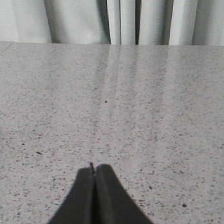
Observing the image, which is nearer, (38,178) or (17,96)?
(38,178)

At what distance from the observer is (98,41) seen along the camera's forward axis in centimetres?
65.0

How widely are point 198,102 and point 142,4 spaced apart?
31.1 cm

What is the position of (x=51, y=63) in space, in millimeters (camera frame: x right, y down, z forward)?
(-94, -75, 488)

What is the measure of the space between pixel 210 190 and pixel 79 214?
18.1 cm

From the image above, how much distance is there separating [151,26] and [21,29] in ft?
0.835

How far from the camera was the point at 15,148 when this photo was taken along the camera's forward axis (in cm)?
27.9

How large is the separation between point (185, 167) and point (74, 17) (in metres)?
0.455

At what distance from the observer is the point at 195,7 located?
60.3cm

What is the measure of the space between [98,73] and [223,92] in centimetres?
17.0

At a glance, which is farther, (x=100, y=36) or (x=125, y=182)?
(x=100, y=36)

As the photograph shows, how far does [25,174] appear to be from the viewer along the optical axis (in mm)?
248

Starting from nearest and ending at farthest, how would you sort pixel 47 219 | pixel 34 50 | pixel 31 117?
pixel 47 219 < pixel 31 117 < pixel 34 50

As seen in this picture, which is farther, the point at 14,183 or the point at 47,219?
the point at 14,183

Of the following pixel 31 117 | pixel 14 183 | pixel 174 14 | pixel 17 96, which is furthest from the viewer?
pixel 174 14

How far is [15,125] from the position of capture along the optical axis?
31.5cm

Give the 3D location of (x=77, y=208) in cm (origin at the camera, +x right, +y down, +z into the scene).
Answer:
(-0.9, 2.5, 8.4)

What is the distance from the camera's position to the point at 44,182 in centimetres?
24.1

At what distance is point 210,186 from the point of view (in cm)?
24.4

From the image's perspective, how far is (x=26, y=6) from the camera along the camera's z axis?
57.7cm

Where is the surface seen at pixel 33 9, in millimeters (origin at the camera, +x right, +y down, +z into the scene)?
(-147, -194, 585)

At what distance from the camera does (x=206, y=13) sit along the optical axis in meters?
0.607

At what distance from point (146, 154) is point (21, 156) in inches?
4.28
